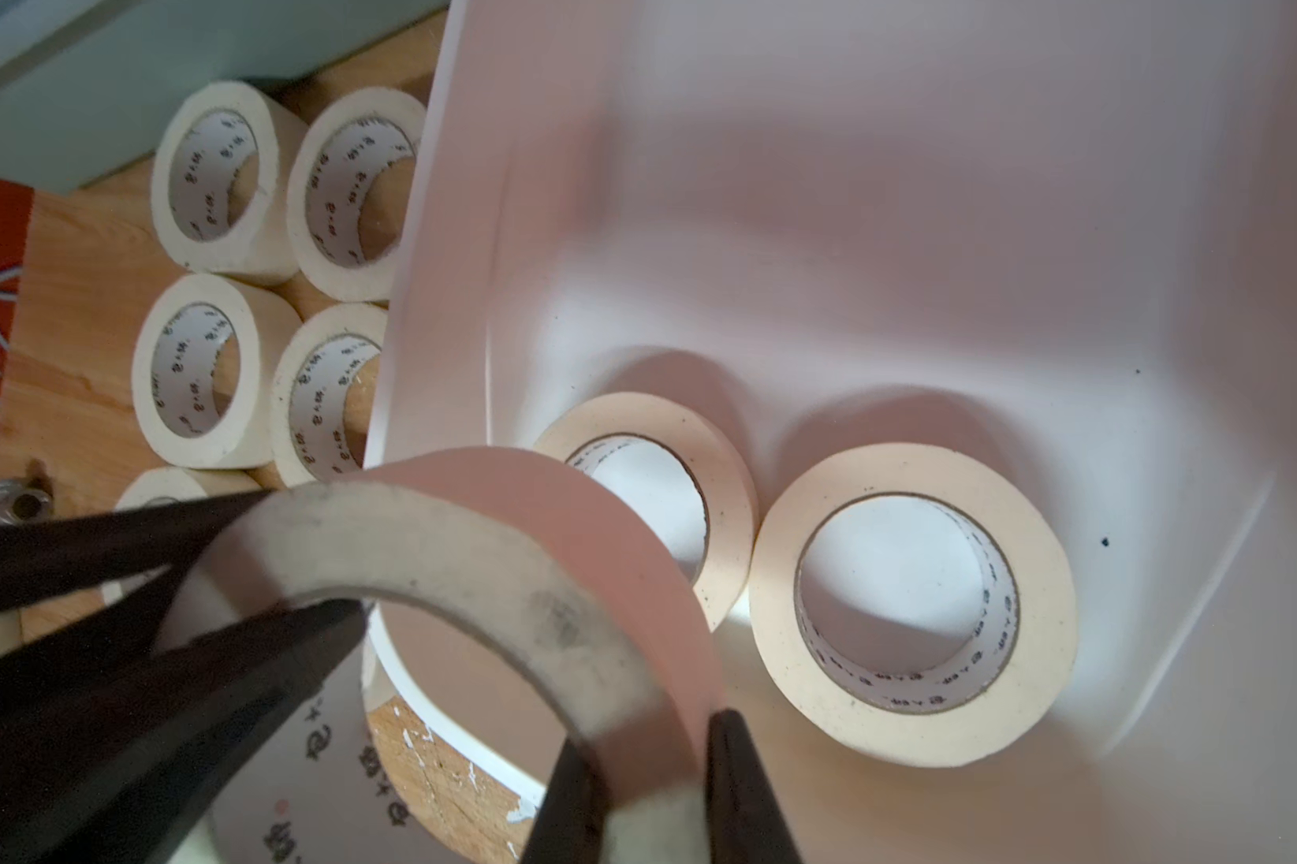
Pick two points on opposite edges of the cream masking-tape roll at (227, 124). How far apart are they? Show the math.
Physical span: about 12.1 cm
Opposite edges: (221, 273), (233, 81)
Span in pixels = sqrt((233 - 221)^2 + (273 - 81)^2) = 192 px
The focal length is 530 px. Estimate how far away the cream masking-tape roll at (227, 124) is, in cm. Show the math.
Distance from the camera = focal length * physical span / span in pixels = 530 * 12.1 / 192 = 33.4 cm
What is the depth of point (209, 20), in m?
0.328
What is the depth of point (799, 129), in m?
0.266
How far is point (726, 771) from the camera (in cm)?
7.8
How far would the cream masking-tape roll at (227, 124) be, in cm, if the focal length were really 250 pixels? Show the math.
Distance from the camera = focal length * physical span / span in pixels = 250 * 12.1 / 192 = 15.8 cm
